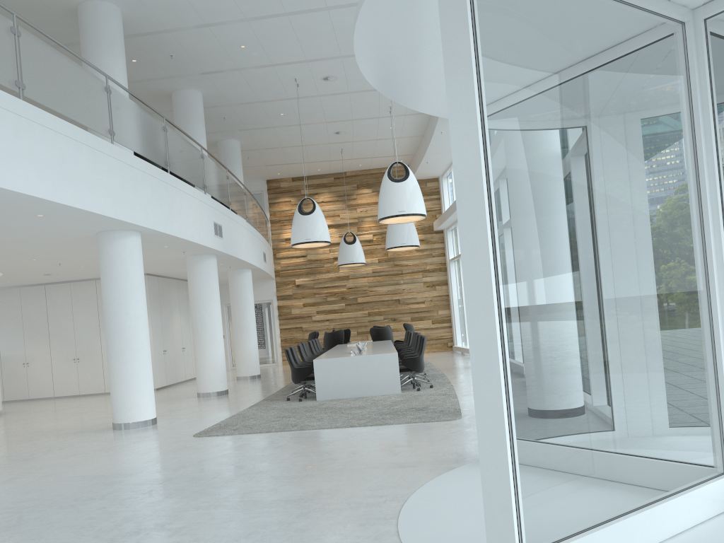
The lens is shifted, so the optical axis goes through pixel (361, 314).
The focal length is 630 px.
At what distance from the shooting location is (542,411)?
2.54 m

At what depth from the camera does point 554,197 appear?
8.04 feet

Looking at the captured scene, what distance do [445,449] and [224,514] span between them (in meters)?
2.45

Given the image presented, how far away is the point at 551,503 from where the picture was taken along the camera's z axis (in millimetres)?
2536

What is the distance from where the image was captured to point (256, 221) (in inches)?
721

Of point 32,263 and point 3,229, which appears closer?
point 3,229

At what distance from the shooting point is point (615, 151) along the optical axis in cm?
230

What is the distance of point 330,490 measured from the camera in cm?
513

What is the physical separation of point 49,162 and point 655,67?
7.16m

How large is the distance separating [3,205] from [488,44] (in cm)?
681

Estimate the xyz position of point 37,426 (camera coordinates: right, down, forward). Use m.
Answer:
(-5.71, 1.97, 11.05)

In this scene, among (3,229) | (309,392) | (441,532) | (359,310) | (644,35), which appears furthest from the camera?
(359,310)

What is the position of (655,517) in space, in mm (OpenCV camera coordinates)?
(1063, 736, 2273)

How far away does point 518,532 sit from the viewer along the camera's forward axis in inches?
105

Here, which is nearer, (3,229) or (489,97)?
(489,97)

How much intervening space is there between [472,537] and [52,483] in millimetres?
4559

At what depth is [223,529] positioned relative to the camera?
436 cm

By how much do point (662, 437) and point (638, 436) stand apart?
3.1 inches

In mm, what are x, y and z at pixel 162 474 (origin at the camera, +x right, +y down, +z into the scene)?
(-2008, 1599, 6302)

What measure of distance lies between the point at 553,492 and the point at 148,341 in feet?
28.1

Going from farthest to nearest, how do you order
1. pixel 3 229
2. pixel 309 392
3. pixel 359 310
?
pixel 359 310, pixel 309 392, pixel 3 229

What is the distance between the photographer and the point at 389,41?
401cm

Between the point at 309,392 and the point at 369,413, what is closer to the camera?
the point at 369,413
